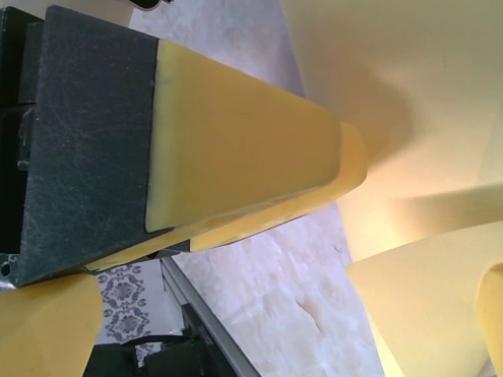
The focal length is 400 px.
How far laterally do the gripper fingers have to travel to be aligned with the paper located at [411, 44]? right: 36 mm
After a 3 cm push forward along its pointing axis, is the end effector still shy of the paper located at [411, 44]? yep
